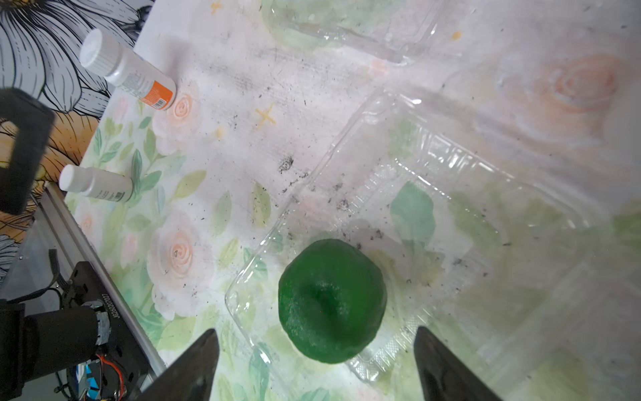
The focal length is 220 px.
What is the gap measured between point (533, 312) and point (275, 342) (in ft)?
0.61

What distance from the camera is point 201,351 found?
3.15 inches

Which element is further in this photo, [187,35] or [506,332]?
[187,35]

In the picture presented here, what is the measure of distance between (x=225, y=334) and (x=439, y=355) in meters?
0.20

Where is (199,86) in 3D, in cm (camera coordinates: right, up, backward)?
(-14.4, 14.3, -28.1)

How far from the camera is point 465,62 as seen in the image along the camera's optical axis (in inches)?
6.65

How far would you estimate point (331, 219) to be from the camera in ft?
0.63

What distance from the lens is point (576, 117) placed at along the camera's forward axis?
0.460ft

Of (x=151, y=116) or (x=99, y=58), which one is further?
(x=151, y=116)

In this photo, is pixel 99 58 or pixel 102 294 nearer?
pixel 99 58

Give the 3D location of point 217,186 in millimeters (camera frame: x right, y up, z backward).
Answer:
(-107, 23, -248)

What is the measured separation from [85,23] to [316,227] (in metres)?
0.49

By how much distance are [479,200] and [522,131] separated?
0.165 feet

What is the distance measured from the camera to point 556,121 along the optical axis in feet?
0.47

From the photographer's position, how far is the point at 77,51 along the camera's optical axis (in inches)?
14.27

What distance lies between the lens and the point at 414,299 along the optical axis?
0.16 m

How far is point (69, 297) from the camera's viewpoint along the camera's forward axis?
0.980 ft

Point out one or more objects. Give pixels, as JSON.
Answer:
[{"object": "open clear plastic clamshell box", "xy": [451, 194]}]
